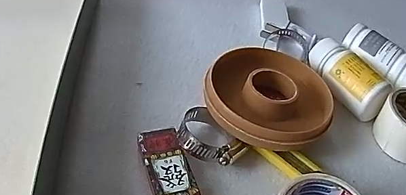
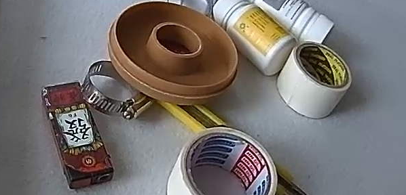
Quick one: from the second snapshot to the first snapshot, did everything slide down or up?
Down.
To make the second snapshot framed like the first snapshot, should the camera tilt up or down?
Up.
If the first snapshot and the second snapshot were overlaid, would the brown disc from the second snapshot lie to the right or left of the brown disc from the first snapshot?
Left.
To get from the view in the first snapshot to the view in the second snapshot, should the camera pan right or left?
Right.
